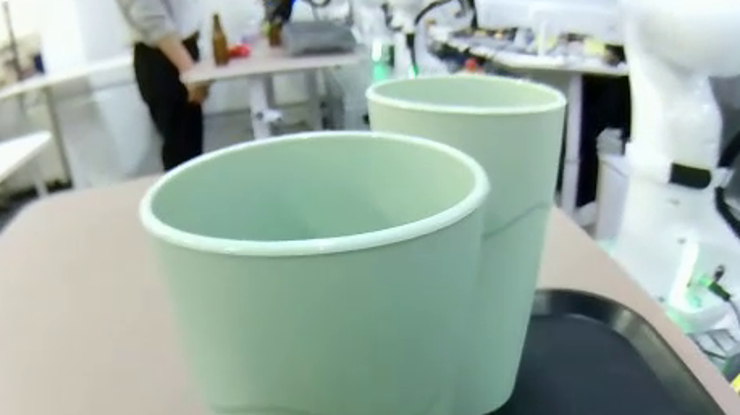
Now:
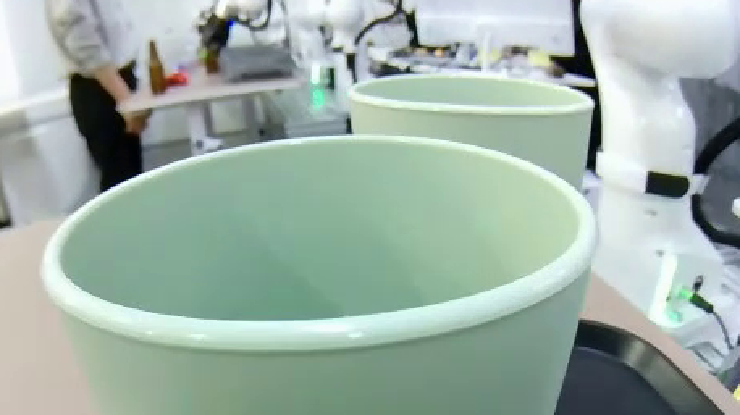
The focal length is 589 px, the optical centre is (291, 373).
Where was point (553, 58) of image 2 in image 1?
[608, 47]
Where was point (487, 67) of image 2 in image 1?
[543, 52]
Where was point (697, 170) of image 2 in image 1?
[721, 164]
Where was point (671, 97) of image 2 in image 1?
[699, 93]
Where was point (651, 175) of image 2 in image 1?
[675, 166]
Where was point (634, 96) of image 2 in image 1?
[663, 90]
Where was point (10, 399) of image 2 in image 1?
[79, 336]
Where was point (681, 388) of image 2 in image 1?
[664, 357]
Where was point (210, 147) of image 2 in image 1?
[269, 120]
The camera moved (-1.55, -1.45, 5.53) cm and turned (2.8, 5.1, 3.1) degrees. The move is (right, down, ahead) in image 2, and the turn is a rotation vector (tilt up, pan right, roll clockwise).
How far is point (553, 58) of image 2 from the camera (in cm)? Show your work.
Same point in image 1: (608, 47)
Lens distortion: too large to triangulate
Depth by eye ~ 174.8 cm
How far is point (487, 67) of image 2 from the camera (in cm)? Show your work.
Same point in image 1: (543, 52)
Lens distortion: too large to triangulate
Depth by eye ~ 181.8 cm
